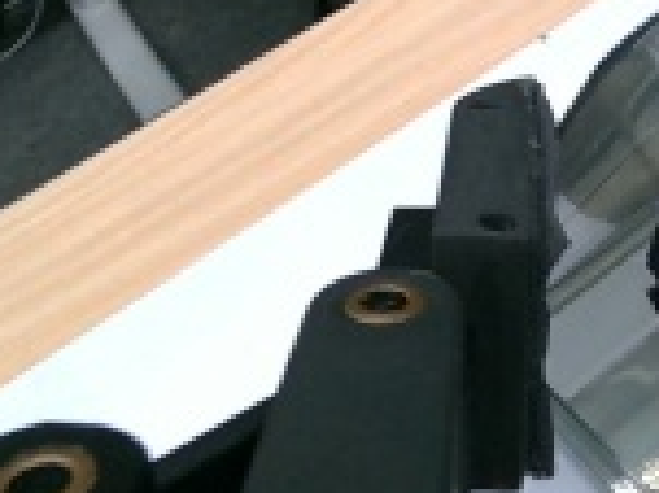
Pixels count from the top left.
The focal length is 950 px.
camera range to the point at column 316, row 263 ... 27.9 cm
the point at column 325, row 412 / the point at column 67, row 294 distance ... 28.3 cm
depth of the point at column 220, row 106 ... 37.1 cm
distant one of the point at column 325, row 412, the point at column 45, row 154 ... the point at column 45, row 154
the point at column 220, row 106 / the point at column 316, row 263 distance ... 11.5 cm
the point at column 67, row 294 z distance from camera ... 33.5 cm
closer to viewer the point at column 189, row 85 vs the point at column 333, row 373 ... the point at column 333, row 373
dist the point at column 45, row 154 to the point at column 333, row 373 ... 144.7 cm
